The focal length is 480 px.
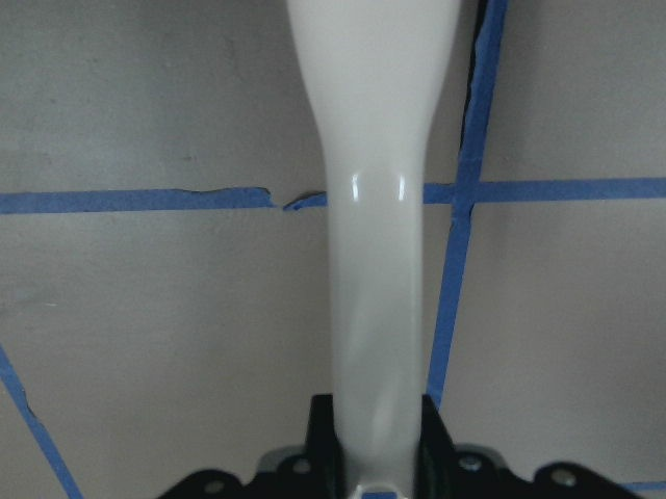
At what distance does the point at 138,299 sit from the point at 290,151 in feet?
0.362

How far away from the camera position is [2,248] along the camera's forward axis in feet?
0.727

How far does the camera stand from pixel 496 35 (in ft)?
0.570

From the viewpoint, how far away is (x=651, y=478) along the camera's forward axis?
0.336 metres

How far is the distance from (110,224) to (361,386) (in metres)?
0.147

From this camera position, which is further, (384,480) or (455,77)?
(455,77)

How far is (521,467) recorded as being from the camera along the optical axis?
12.79 inches

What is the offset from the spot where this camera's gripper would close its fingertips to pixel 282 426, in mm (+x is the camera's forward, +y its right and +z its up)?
(137, -44, -51)

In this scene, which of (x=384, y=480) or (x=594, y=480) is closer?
(x=594, y=480)

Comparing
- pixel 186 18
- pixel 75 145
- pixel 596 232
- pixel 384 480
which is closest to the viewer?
pixel 384 480

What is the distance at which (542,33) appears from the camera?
173 mm

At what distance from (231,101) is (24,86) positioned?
0.255 feet

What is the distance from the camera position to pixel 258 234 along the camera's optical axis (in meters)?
0.220

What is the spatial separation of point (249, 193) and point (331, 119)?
0.098 meters

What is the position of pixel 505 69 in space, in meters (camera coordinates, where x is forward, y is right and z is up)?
(0.180, 0.063, 0.067)

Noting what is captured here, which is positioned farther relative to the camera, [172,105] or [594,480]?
[172,105]

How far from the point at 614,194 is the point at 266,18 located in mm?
162

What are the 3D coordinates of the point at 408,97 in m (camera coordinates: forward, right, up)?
(0.112, 0.017, 0.035)

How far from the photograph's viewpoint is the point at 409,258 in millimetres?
122

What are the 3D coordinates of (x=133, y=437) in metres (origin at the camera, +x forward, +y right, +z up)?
(0.300, -0.125, -0.117)

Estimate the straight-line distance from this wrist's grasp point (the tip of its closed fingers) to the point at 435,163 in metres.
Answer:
0.107

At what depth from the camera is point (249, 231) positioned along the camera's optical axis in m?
0.218

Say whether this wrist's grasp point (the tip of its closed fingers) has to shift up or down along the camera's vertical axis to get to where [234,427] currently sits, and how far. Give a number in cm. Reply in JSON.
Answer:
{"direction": "down", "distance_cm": 5.2}

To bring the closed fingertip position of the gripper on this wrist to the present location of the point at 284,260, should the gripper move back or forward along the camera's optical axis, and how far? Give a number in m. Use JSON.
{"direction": "forward", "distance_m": 0.068}

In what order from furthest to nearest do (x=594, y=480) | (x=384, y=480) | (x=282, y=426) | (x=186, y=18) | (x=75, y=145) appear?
(x=282, y=426), (x=75, y=145), (x=186, y=18), (x=384, y=480), (x=594, y=480)

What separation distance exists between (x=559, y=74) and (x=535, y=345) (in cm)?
14.4

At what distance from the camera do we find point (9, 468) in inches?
12.48
